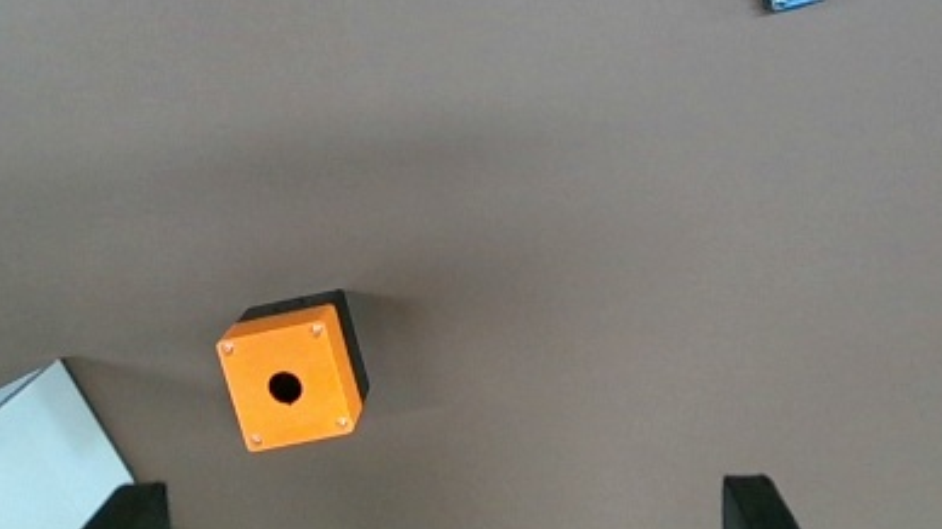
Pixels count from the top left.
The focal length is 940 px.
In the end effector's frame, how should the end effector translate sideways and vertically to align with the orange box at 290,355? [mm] 122 mm to the left; 115 mm down.
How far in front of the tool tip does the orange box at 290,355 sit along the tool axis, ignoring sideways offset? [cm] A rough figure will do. 42 cm.
